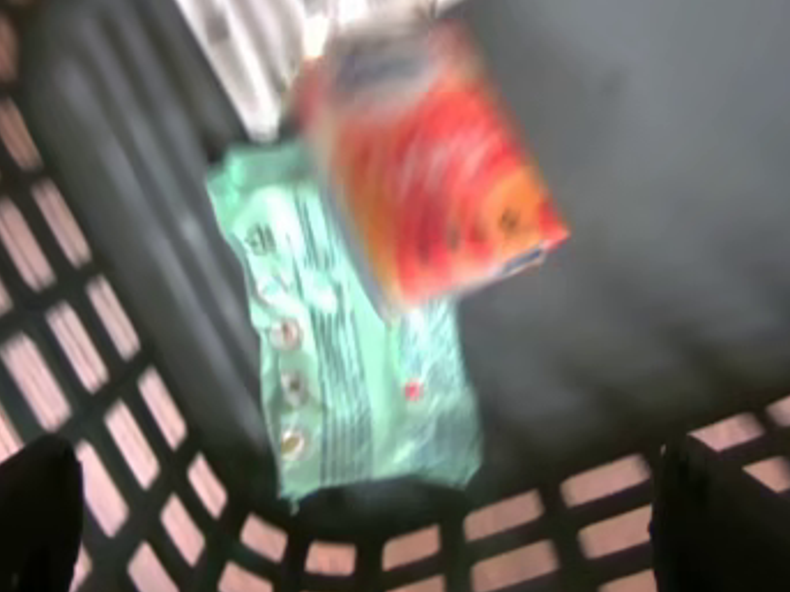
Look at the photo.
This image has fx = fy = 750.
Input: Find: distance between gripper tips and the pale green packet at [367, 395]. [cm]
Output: 15.5 centimetres
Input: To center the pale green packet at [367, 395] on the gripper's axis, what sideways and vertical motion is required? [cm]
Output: 0.4 centimetres right, 9.1 centimetres down
